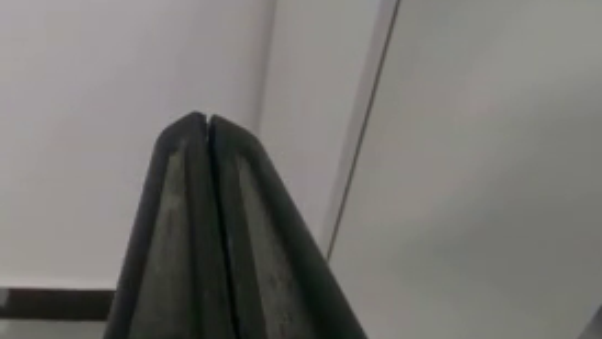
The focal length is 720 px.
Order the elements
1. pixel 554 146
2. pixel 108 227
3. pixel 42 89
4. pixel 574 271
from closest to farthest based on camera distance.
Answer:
pixel 554 146 < pixel 574 271 < pixel 42 89 < pixel 108 227

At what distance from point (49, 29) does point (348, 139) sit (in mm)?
428

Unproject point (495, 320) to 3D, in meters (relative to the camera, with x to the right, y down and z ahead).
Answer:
(0.177, 0.142, 0.723)

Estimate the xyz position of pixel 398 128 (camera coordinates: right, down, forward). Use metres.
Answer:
(0.064, -0.028, 0.520)

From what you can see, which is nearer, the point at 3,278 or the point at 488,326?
the point at 488,326

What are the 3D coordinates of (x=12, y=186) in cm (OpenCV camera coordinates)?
(-39.8, 2.3, 93.5)

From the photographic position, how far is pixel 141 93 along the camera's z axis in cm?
86.6

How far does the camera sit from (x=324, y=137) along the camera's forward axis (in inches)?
23.16

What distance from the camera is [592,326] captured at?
1.135 metres

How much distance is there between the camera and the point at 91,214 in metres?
0.997

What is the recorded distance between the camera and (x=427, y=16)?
0.464 metres

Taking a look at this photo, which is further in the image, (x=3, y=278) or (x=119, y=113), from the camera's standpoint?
(x=3, y=278)

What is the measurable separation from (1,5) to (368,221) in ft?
1.557

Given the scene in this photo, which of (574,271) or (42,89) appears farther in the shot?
(42,89)

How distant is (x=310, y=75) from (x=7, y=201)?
0.538 m

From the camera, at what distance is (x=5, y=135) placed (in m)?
0.873

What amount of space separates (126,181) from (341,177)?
1.588 feet

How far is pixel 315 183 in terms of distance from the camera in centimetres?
60.6

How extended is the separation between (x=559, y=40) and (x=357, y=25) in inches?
4.95

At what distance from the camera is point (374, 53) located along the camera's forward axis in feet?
1.606

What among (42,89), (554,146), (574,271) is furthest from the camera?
(42,89)

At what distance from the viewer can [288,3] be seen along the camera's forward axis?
0.740 m

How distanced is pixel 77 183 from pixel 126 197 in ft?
0.229
